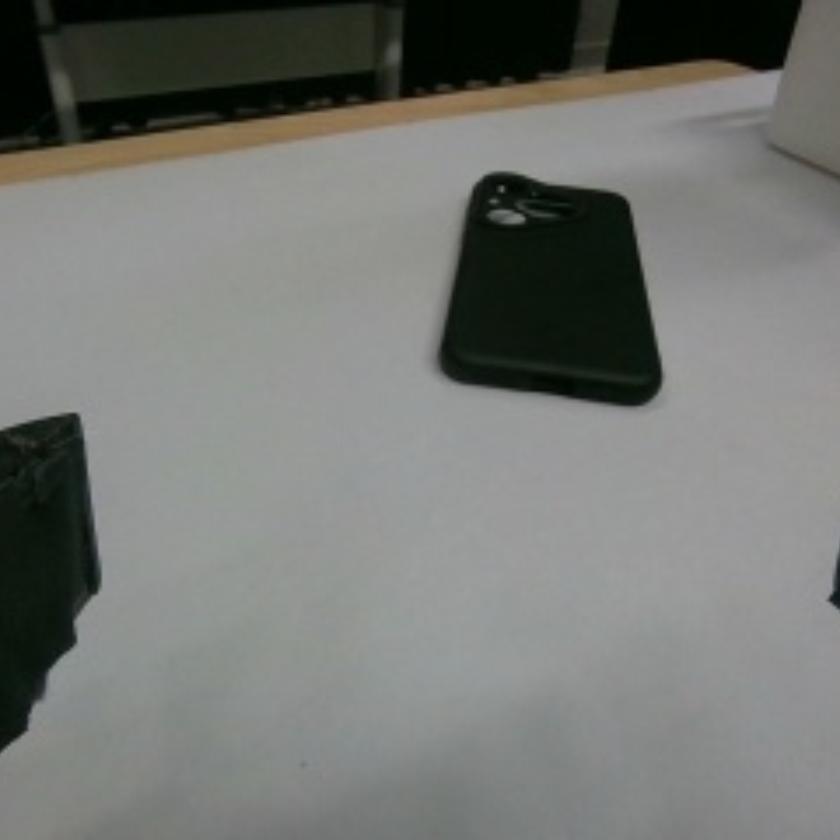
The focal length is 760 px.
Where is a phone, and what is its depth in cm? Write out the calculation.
Location: (547, 330)
Edge pixels: (455, 273), (646, 299)
Size in pixels = sqrt((646 - 455)^2 + (299 - 273)^2) = 193 px
True size ≈ 7.5 cm
Distance = focal length * true size / size in pixels = 760 * 7.5 / 193 = 29.5 cm
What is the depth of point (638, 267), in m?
0.317
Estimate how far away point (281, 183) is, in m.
0.388
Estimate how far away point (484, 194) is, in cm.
36.2
